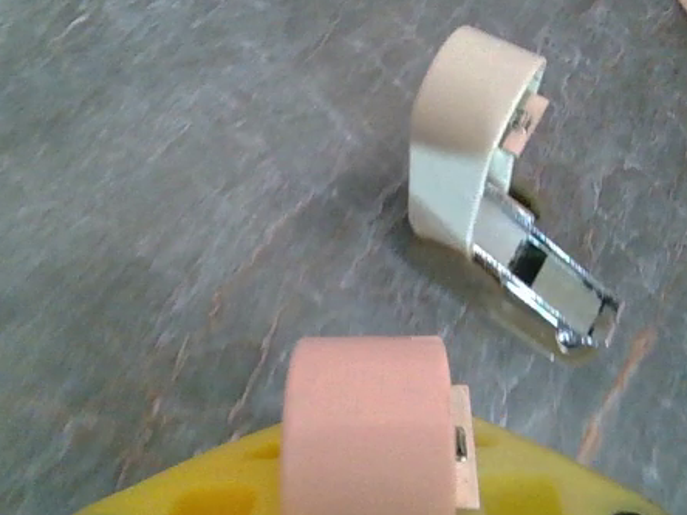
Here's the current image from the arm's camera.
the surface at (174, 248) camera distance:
144 mm.
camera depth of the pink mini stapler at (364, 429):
58 mm.
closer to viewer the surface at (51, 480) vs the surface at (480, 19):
The surface at (51, 480).
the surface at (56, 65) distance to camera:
139 mm.
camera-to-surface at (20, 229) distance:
135 mm.
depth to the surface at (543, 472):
72 mm.
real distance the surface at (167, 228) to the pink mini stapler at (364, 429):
99 mm.
